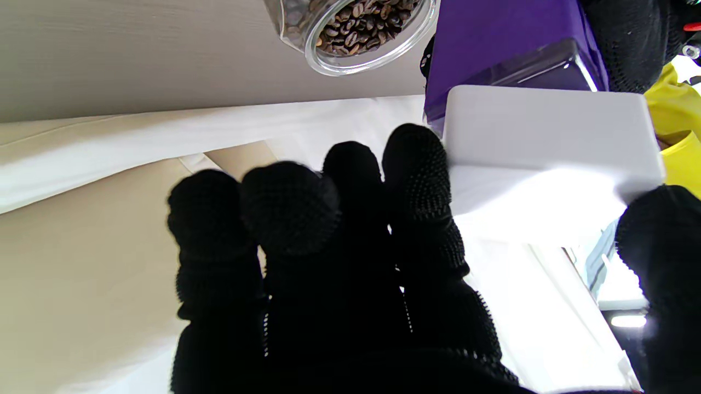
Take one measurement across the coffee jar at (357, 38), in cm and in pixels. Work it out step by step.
Real size ≈ 10.0 cm
Opposite edges: (280, 38), (421, 38)
Apparent size = 421 - 280 = 141 px
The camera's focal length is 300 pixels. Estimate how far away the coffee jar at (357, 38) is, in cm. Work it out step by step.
Distance = focal length · real size / apparent size = 300 · 10.0 / 141 = 21.3 cm
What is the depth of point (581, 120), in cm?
9.2
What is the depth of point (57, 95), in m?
0.294
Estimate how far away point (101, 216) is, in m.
0.315
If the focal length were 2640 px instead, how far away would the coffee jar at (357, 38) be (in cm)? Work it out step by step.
Distance = focal length · real size / apparent size = 2640 · 10.0 / 141 = 187.2 cm
